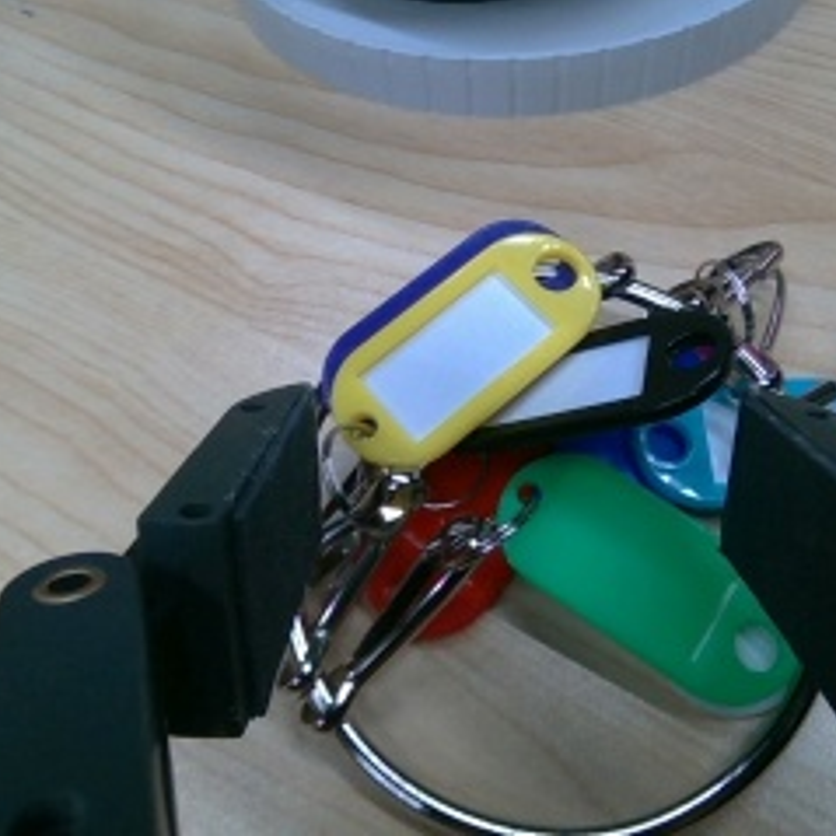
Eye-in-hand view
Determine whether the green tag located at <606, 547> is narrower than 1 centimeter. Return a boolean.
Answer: False
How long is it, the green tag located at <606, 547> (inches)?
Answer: 1.9 inches.
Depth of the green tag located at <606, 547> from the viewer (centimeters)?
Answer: 11.2 centimeters.
